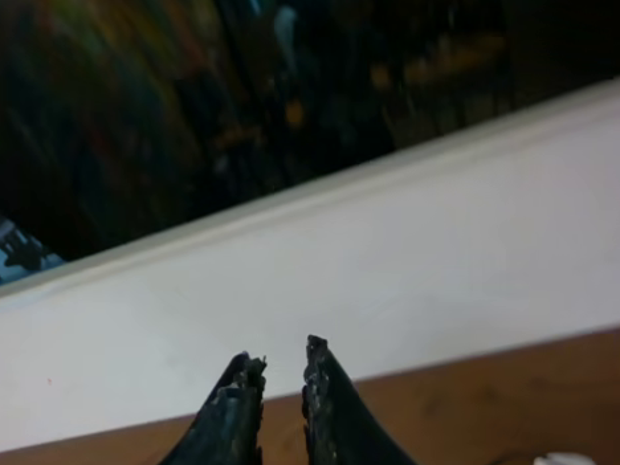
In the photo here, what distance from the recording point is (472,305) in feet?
2.369

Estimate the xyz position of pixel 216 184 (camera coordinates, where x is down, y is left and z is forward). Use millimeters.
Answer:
(-86, 170, 764)

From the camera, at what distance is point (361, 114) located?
69.5 centimetres

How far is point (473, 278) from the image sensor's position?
2.300 feet

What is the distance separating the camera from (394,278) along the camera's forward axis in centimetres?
69.6

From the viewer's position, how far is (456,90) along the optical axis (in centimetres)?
66.7

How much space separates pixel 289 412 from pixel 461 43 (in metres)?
0.667

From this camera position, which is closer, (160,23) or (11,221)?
(160,23)

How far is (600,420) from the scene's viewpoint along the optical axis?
2.012 ft

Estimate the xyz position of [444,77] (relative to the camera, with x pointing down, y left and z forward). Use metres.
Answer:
(-0.233, -0.199, 0.663)

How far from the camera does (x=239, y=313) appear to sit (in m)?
0.725

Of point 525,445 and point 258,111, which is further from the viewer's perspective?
point 258,111

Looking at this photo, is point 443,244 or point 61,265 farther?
point 61,265

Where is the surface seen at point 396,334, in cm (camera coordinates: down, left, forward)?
(17.3, -14.5, 74.5)

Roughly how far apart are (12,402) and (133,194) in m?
0.524

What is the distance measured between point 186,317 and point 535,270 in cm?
57.0

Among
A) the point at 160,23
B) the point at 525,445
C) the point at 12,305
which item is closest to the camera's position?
the point at 525,445

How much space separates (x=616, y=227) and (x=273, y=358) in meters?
0.570

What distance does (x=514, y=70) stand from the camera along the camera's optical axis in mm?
648

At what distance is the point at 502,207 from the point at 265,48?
1.417ft

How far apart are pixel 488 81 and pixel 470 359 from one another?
453mm

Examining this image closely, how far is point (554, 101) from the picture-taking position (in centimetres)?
64.9

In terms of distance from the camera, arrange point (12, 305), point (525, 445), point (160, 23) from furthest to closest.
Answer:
point (12, 305) → point (160, 23) → point (525, 445)
